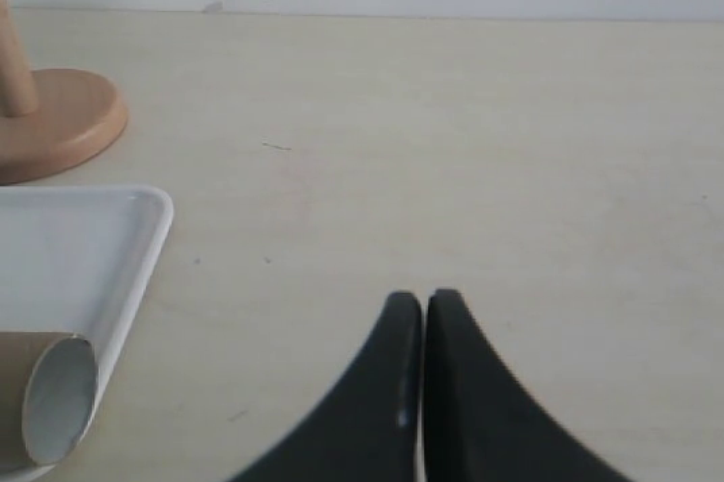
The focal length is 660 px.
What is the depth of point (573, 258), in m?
0.385
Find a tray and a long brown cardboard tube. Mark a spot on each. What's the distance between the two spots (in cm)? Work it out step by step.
Tray: pixel (79, 246), depth ≈ 38.7 cm
Long brown cardboard tube: pixel (49, 370), depth ≈ 25.5 cm
Offset in the image plane ≈ 6.5 cm
Depth offset = 38.7 - 25.5 = 13.2 cm
Distance = √(offset in the image plane² + depth offset²) = √(6.5² + 13.2²) = 14.7 cm
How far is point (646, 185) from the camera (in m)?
0.445
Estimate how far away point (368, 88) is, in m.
0.553
